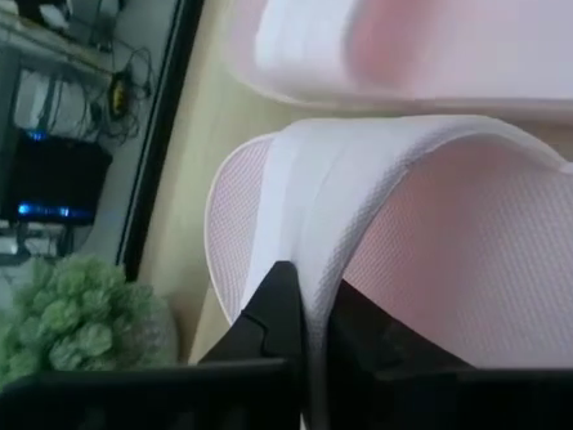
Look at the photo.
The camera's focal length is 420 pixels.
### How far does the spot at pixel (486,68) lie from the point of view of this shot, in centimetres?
15.1

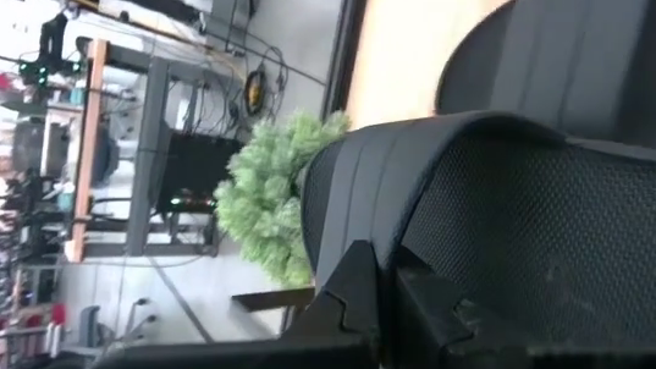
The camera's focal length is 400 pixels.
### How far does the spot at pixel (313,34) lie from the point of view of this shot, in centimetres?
209.0

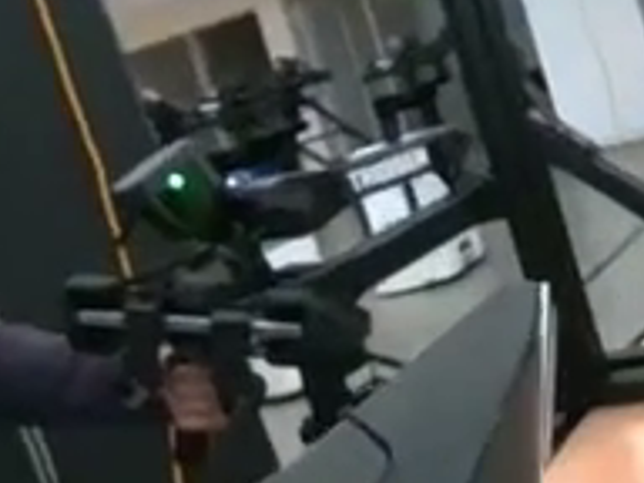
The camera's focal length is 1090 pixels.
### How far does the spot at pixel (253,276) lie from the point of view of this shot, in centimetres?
93.4

